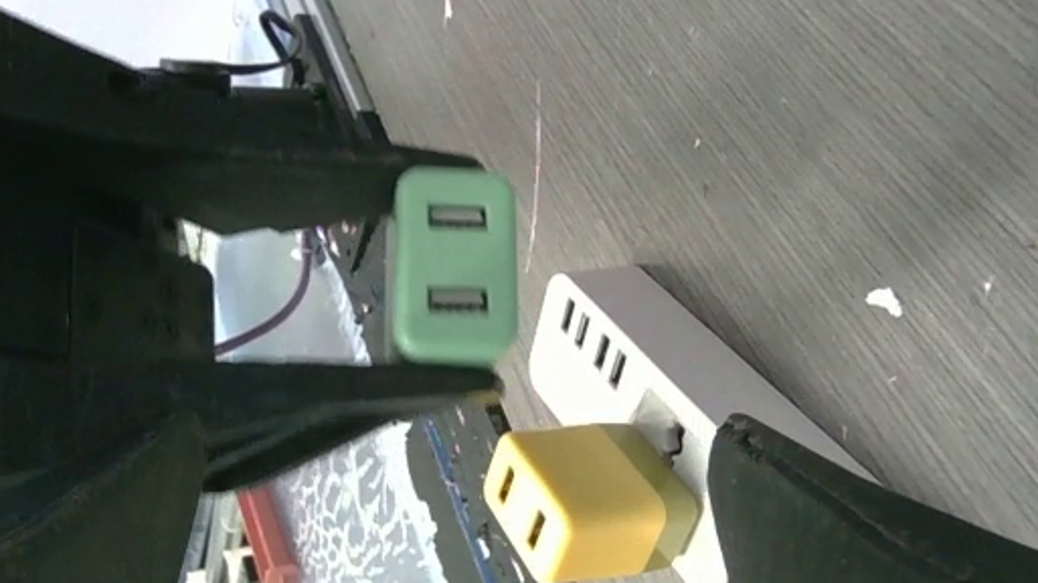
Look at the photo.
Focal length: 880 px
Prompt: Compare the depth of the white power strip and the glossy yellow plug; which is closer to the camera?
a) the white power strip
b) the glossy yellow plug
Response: b

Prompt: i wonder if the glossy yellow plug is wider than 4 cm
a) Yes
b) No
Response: a

